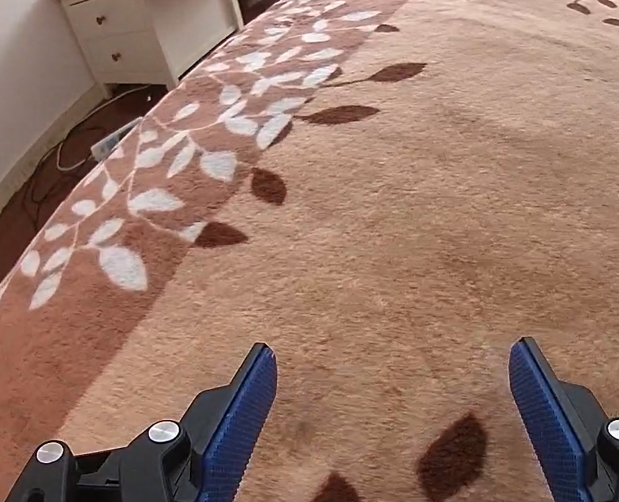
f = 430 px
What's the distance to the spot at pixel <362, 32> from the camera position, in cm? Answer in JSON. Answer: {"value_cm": 28.0}
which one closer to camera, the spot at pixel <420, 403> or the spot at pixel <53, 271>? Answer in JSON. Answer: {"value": "spot at pixel <420, 403>"}
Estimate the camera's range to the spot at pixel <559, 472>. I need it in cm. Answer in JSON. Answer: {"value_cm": 6.6}
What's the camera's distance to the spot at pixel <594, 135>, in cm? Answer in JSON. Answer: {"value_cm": 17.0}
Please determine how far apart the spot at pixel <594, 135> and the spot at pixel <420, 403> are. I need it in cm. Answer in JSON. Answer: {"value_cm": 15.8}
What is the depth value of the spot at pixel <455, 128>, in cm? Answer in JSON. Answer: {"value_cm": 19.3}
